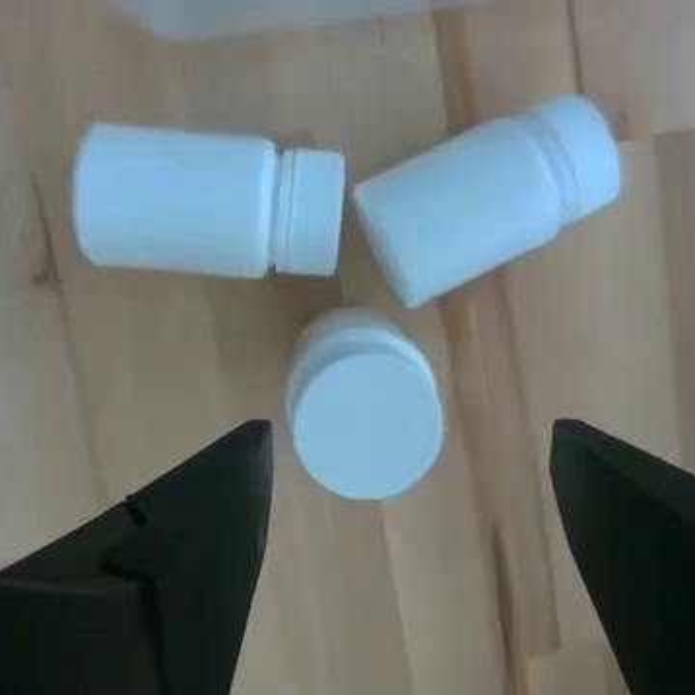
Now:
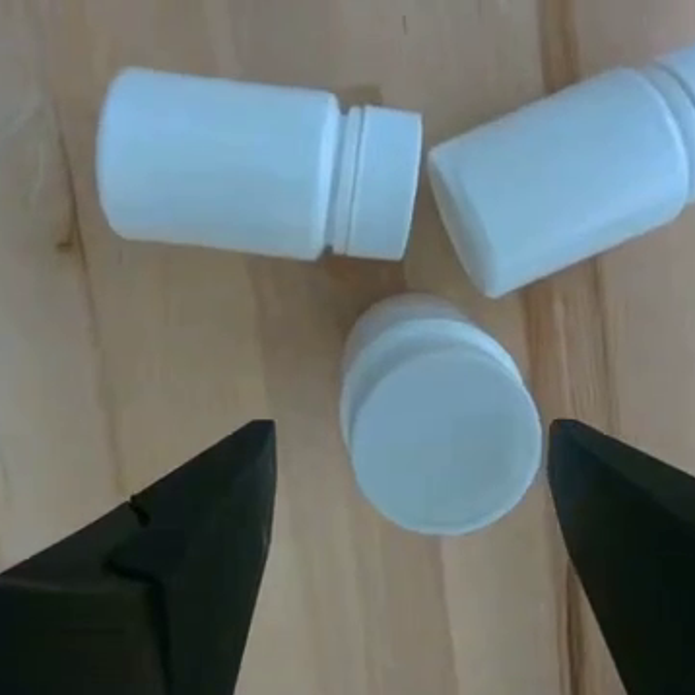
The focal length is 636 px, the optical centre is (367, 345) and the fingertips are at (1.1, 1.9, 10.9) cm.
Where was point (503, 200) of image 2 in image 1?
[414, 227]
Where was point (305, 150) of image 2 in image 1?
[248, 187]
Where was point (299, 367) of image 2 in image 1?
[252, 370]
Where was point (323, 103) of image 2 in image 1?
[262, 148]
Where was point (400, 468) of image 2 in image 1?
[336, 445]
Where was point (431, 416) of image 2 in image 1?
[359, 403]
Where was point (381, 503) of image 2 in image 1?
[322, 478]
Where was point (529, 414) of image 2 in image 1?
[433, 399]
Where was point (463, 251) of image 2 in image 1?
[386, 269]
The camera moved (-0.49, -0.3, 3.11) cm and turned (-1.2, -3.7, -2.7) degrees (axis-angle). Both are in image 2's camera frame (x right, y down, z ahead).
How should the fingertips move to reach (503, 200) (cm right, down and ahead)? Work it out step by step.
In image 1: (414, 227)
Lens distortion: small
With the camera's turn undone = (414, 227) rotated by (1.2, 3.7, 2.7) degrees = (462, 216)
Shift in x = 462 - 503 = -41 px
Pixels from centre = 462 - 367 = 95 px
Depth = (focal length · move right - pixels from centre · move ahead) / shift = (636 · (-0.49) - 95 · 3.11) / (-41) = (-311.64 - 295.45) / (-41) = -607.09 / (-41) = 14.8 cm
Right of the camera = (x - centre x) · depth / focal length = (503 - 367) · 14.8 / 636 = 3.2 cm
Down from the camera = (y - centre y) · depth / focal length = (200 - 345) · 14.8 / 636 = -3.4 cm
From the fingertips = (right, down, depth) - fingertips = (3.2, -3.4, 14.8) - (1.1, 1.9, 10.9) = (2.1, -5.3, 3.9) cm
Between the fingers? no
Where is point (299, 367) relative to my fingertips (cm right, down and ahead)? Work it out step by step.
In image 1: (252, 370)
Lens distortion: small, but the shift is too small to rely on once the turn is undone
Depth ≈ 18.3 cm
Right of the camera = (x - centre x) · depth / focal length = (299 - 367) · 18.3 / 636 = -2.0 cm
Down from the camera = (y - centre y) · depth / focal length = (367 - 345) · 18.3 / 636 = 0.6 cm
From the fingertips = (right, down, depth) - fingertips = (-2.0, 0.6, 18.3) - (1.1, 1.9, 10.9) = (-3.1, -1.3, 7.4) cm
Between the fingers? no
